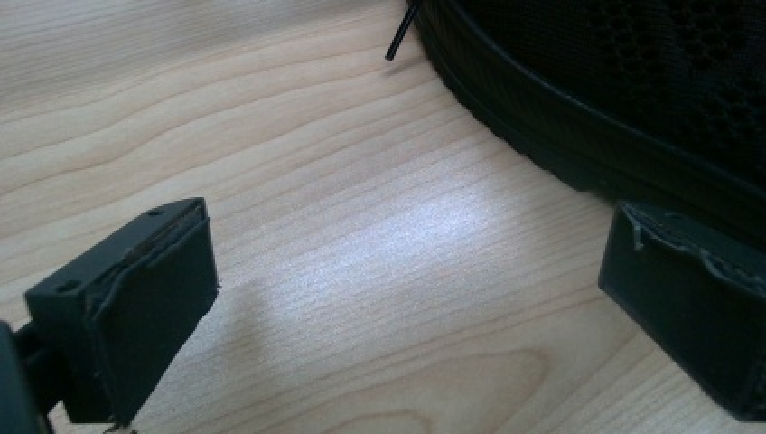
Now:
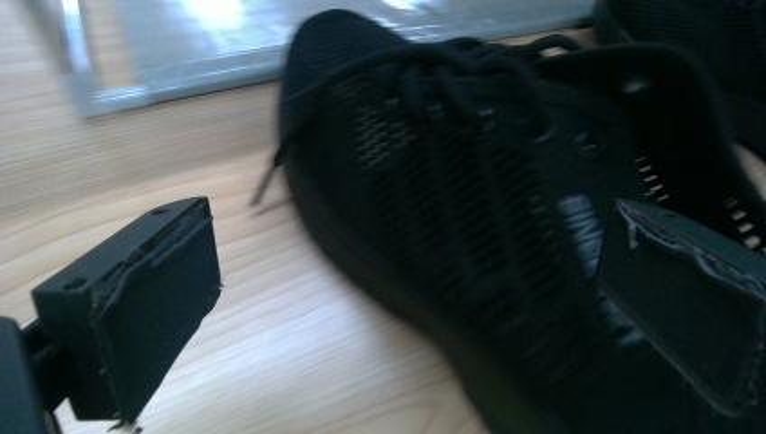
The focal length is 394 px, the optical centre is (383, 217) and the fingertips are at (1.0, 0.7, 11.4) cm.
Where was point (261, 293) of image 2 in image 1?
[400, 166]
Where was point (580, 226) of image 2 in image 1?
out of view
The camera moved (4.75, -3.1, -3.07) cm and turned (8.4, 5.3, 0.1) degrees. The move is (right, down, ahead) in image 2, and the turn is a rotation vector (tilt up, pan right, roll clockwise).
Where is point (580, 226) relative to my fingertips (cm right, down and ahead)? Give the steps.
In image 1: out of view, so can't triangulate
Depth by eye ≈ 14.0 cm
Right of the camera = (x - centre x) · depth / focal length = (580 - 383) · 14.0 / 394 = 7.0 cm
Down from the camera = (y - centre y) · depth / focal length = (226 - 217) · 14.0 / 394 = 0.3 cm
Offset = (right, down, depth) - fingertips = (7.0, 0.3, 14.0) - (1.0, 0.7, 11.4) = (6.0, -0.4, 2.6) cm
Between the fingers? no
